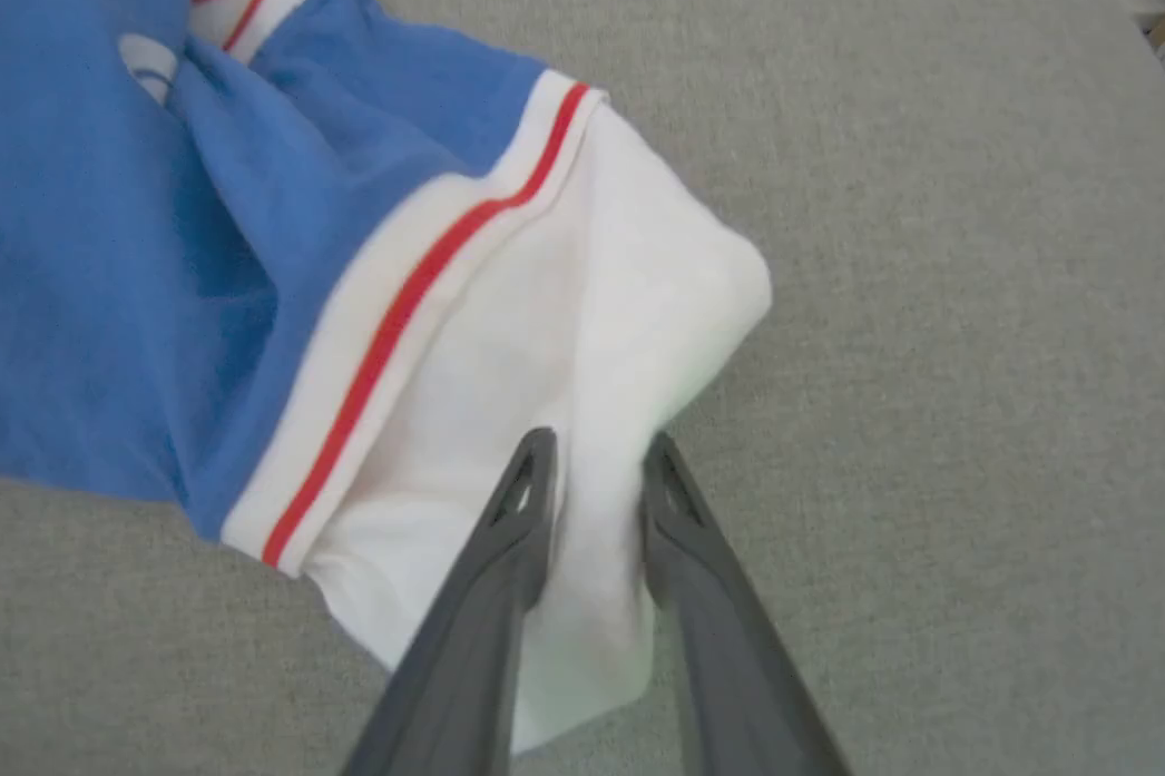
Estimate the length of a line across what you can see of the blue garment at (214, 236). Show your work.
True span ≈ 11.5 cm
Endpoints: (214, 43), (214, 537)
Apparent span = 537 - 43 = 494 px
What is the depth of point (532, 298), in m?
0.122
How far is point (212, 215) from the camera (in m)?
0.119
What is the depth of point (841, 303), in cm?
14.7
